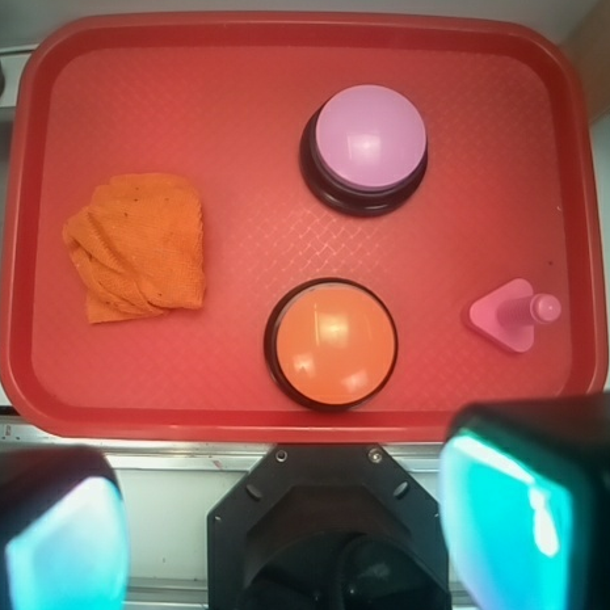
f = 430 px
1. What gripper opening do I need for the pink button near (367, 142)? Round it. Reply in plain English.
Side to side, the width of the pink button near (367, 142) is about 7 cm.
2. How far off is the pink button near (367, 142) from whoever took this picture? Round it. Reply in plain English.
The pink button near (367, 142) sits 27 cm from the camera.
